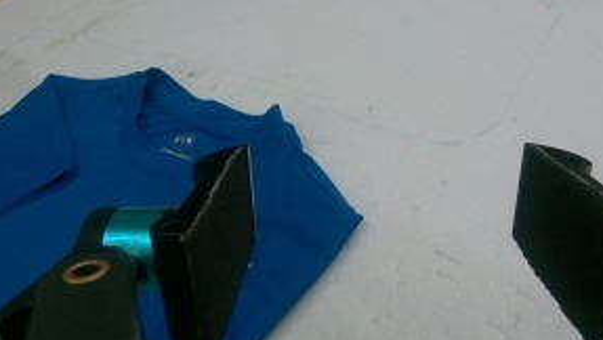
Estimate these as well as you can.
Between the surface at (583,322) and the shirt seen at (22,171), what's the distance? about 0.337 m
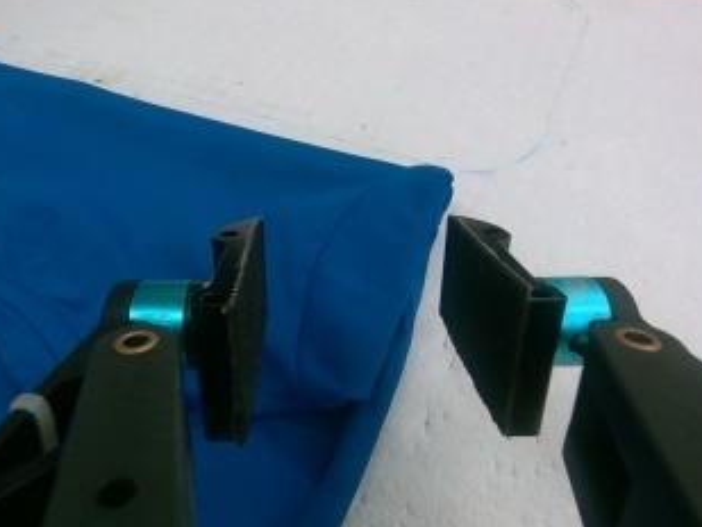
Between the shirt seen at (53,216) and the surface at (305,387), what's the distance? about 0.118 m
